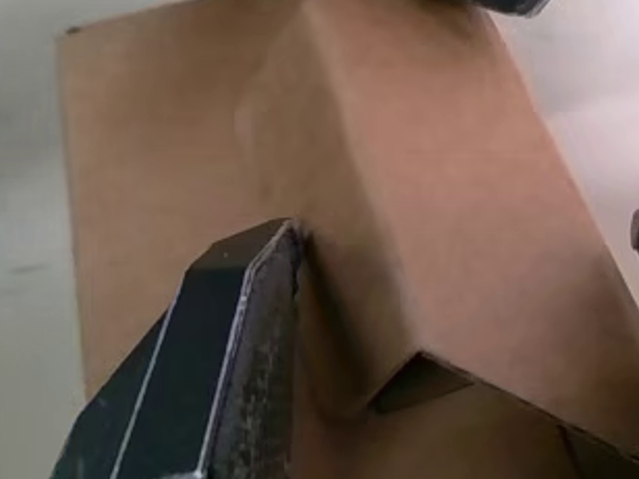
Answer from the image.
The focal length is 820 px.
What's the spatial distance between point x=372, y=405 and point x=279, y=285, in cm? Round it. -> 2 cm
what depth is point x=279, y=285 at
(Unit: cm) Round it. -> 9 cm
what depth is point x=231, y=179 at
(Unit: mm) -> 109 mm
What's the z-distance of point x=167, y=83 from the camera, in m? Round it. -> 0.12 m
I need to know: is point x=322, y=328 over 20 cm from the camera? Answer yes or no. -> no
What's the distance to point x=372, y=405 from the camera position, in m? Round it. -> 0.09 m
